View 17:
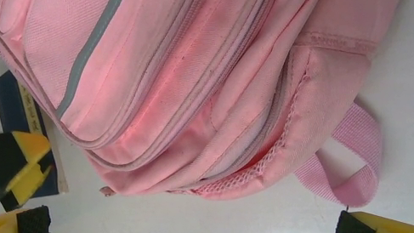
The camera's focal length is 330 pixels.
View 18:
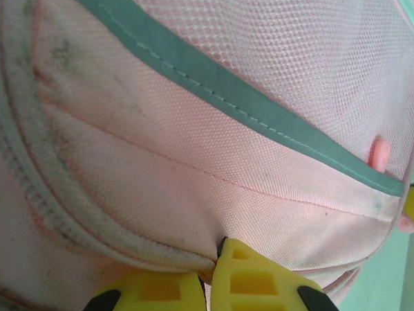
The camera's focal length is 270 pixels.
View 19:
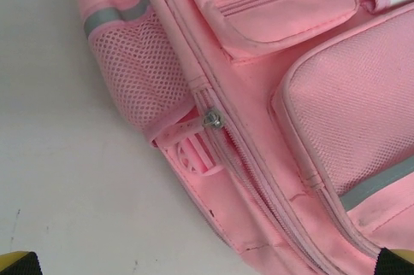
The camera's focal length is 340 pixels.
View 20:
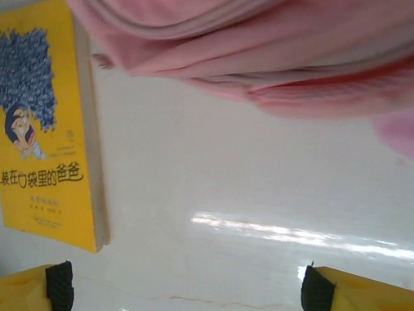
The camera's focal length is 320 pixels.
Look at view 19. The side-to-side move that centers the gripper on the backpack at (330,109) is 76 millimetres to the right.
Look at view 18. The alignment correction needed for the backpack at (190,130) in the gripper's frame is 6 millimetres to the left and 41 millimetres up.
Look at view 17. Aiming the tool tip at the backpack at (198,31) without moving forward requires 4 millimetres to the right and 25 millimetres up.
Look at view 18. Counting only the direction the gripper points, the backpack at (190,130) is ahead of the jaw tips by 14 millimetres.
